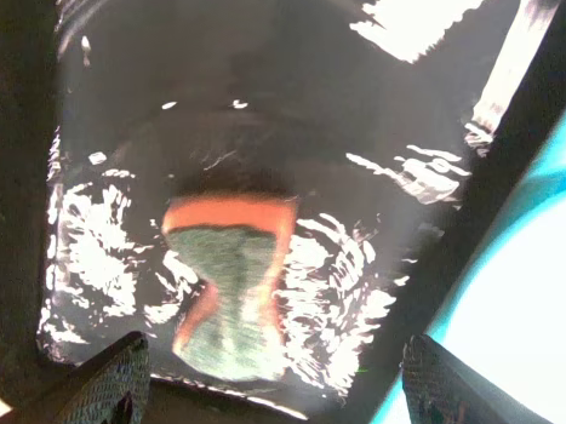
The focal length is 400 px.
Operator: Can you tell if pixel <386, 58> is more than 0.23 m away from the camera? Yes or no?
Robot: no
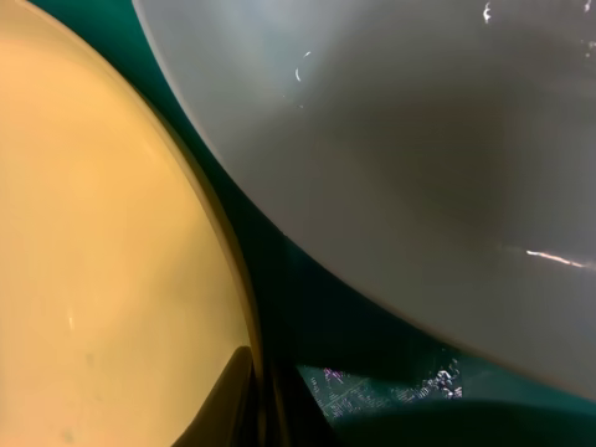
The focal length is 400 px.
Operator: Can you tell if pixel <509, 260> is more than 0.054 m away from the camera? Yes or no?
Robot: yes
